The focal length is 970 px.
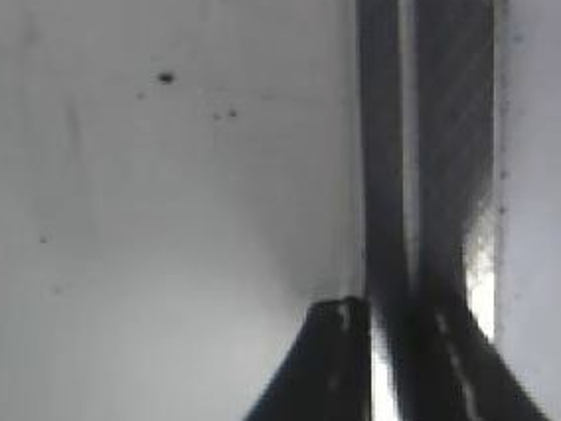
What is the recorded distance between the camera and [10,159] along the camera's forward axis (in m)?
0.118

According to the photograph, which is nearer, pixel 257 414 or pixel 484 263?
pixel 257 414

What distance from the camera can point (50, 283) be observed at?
0.411ft

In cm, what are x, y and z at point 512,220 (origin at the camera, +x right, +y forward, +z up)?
(2.8, 11.6, -0.1)

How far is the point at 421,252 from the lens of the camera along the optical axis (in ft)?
0.389

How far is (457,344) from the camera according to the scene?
107 millimetres

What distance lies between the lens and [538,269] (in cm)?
11.9

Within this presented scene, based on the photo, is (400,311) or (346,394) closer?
(346,394)

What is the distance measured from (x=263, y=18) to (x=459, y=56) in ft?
0.074

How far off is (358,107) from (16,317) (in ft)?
0.168

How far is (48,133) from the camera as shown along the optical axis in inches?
4.56

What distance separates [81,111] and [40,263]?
0.022m

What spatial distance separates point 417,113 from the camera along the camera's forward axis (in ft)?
0.365

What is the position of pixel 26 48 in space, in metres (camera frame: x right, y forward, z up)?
(-0.028, 0.111, 0.018)

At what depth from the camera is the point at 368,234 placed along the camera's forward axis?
118 mm

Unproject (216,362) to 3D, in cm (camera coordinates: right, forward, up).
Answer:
(-0.8, 13.0, -2.0)

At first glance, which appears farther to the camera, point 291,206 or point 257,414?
point 291,206

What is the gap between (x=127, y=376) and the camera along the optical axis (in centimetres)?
13.1

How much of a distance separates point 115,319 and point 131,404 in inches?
0.50
